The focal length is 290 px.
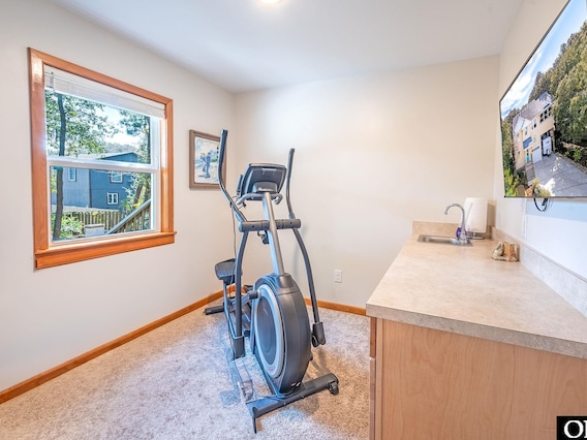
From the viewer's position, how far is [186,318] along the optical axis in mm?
2868

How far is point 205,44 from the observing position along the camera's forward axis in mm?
2340

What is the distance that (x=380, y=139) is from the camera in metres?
2.75

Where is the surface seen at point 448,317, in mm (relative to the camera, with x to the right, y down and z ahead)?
(457, 287, 834)

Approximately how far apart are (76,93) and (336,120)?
2113mm

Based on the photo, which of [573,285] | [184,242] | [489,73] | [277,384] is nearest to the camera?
[573,285]

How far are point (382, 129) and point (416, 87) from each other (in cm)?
46

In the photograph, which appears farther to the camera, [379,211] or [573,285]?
[379,211]

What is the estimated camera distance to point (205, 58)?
8.49ft

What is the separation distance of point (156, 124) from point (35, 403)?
2.17 metres

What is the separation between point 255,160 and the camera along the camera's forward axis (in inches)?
134

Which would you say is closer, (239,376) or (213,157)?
(239,376)

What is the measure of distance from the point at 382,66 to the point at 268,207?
1.78m

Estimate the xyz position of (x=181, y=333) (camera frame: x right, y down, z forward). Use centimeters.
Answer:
(-97, 99, 258)

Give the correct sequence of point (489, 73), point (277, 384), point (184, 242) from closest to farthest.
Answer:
point (277, 384) < point (489, 73) < point (184, 242)

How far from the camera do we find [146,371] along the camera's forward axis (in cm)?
203

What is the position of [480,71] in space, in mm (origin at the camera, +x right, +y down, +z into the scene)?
(1561, -1239, 2352)

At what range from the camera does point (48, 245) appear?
1958 mm

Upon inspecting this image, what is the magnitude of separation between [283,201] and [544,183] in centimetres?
243

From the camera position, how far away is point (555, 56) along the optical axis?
0.91 m

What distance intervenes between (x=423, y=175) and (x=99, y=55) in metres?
2.74

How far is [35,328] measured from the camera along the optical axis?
190 centimetres

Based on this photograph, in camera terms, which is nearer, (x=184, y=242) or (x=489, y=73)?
(x=489, y=73)
